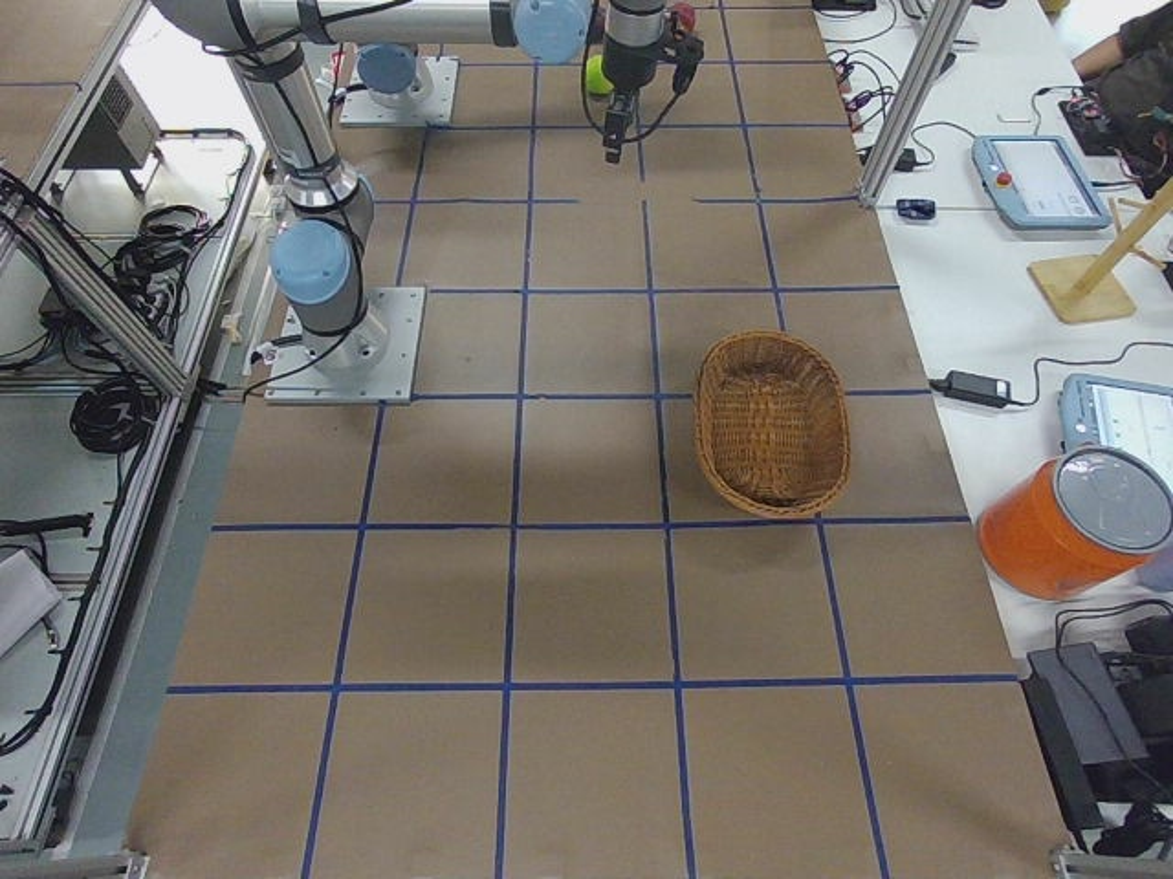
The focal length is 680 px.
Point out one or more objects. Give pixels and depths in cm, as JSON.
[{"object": "wooden mug tree stand", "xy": [1082, 290], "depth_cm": 136.7}, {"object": "aluminium frame post", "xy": [935, 44], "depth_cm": 110.8}, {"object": "orange object", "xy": [1080, 520], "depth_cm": 92.0}]
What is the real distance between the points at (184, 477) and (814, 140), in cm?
194.4
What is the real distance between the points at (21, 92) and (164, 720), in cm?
153.0
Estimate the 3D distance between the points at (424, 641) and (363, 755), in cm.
16.2
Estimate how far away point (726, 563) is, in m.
1.03
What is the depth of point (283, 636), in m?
0.98
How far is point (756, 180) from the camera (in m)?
1.46
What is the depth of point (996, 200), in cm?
148.7
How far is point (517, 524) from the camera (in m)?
1.06
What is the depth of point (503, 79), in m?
1.64
